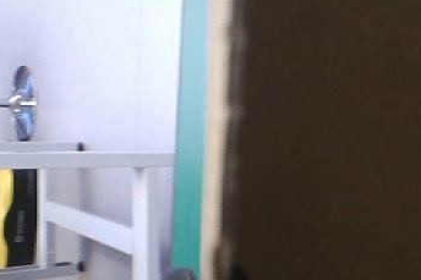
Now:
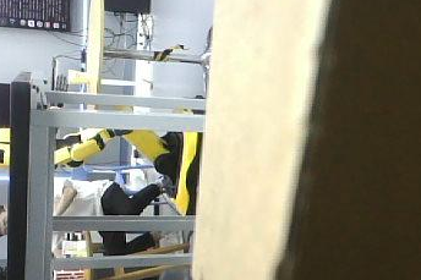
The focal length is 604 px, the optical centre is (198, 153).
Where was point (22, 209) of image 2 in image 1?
out of view
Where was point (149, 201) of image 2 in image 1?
out of view
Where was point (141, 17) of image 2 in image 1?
out of view
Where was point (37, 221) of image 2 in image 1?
out of view
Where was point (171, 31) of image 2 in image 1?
out of view
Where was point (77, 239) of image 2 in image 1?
out of view
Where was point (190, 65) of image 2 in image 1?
out of view
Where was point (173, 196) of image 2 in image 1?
out of view
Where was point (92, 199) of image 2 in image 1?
out of view
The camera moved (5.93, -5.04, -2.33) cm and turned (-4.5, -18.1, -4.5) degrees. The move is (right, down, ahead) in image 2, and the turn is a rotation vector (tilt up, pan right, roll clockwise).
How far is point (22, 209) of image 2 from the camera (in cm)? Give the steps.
Match in image 1: out of view, so can't triangulate
Depth by eye ≈ 158.0 cm
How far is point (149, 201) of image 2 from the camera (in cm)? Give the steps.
Match in image 1: out of view, so can't triangulate
Depth by eye ≈ 346.2 cm
